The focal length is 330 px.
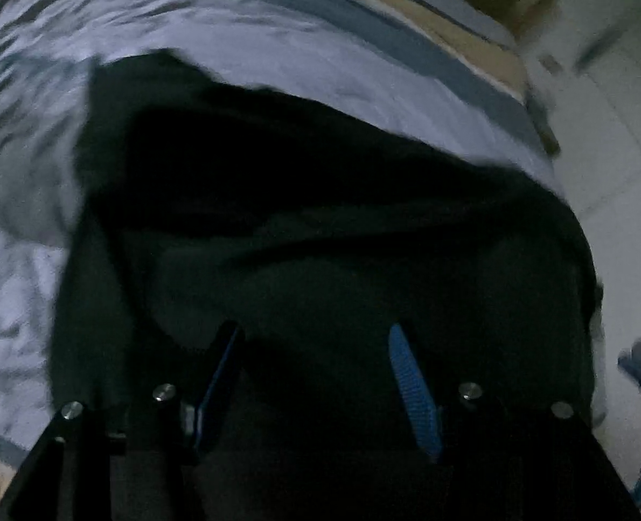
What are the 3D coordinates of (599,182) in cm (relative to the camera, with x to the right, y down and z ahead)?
(138.1, -35.9, 116.6)

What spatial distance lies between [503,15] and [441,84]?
997mm

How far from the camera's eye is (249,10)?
0.50 meters

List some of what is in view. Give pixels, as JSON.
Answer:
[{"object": "large black garment", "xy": [322, 212]}]

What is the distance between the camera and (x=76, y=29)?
31.7 centimetres

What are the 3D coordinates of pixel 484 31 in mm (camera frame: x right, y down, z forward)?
(658, -894, 957)

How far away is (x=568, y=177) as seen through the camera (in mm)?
1355

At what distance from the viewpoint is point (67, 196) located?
247 millimetres

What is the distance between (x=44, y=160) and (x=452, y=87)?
863 millimetres

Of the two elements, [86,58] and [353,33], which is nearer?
[86,58]

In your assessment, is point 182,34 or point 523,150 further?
point 523,150

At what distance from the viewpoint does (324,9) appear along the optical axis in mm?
619

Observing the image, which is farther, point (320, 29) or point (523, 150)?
point (523, 150)

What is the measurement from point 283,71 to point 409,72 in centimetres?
34.8

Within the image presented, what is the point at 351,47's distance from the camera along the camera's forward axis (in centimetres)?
57.8

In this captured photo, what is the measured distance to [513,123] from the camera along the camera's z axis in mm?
849

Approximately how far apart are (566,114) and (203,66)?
1.94 metres

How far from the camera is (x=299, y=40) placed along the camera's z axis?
1.687 ft
